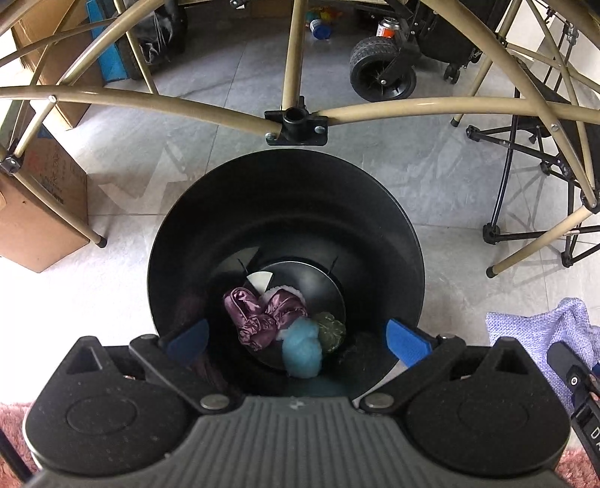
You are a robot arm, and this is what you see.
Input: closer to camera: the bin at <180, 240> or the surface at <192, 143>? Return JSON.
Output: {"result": "bin at <180, 240>"}
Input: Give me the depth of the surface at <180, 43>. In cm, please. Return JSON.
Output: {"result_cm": 54.7}
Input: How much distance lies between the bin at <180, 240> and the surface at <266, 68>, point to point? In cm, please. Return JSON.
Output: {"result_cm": 70.6}
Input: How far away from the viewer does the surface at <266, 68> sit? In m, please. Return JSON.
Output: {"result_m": 0.704}
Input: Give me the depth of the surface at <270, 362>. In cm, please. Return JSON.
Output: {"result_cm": 41.2}
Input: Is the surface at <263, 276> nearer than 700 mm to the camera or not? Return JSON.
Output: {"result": true}
